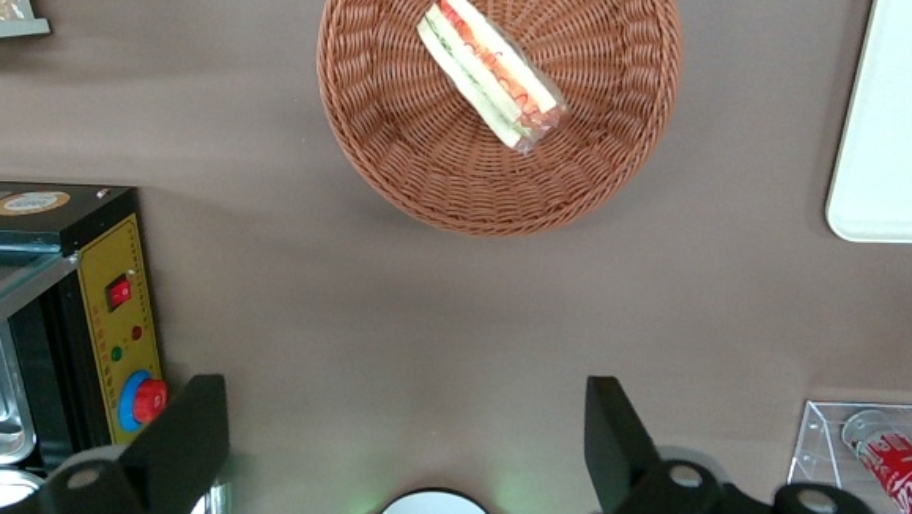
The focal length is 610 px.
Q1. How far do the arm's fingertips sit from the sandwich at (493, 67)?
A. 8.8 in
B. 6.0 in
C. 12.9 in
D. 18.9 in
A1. C

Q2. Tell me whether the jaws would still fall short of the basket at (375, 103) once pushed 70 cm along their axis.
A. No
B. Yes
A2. A

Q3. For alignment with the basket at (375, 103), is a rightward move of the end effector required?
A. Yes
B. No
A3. B

